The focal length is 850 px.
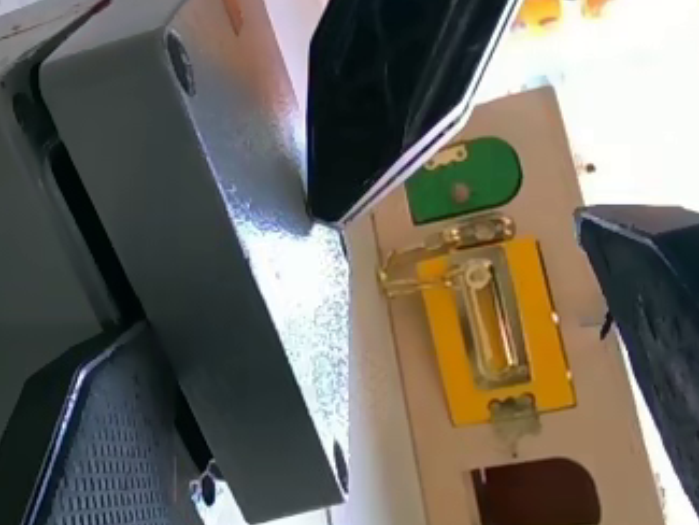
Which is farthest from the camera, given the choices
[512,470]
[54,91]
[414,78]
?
[512,470]

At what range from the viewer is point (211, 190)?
91 mm

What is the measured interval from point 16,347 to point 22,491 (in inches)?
1.46

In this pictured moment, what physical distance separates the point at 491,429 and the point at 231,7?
0.420 m

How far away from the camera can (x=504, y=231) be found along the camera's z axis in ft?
1.696

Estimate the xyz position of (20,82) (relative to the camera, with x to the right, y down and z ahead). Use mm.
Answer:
(-36, -20, 88)

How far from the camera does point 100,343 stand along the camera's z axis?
86 millimetres

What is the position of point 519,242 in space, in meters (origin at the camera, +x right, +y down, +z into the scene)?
(0.099, -0.012, 0.511)

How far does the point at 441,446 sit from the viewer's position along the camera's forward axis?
1.692 feet

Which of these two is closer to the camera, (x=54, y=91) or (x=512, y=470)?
(x=54, y=91)

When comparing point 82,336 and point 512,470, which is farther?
point 512,470

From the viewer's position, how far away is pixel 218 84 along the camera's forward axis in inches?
4.03

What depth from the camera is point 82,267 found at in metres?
0.094

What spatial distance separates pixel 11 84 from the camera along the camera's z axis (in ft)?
0.283

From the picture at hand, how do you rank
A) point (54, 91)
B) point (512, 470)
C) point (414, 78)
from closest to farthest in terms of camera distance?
point (54, 91), point (414, 78), point (512, 470)

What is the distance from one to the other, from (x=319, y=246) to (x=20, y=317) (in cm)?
5.9

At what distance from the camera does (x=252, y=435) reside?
0.348 feet

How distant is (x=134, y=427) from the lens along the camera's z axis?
0.085 meters

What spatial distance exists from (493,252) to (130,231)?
17.15 inches

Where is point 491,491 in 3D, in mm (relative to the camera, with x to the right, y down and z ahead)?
(82, 134, 509)

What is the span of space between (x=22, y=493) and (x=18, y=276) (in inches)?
1.40
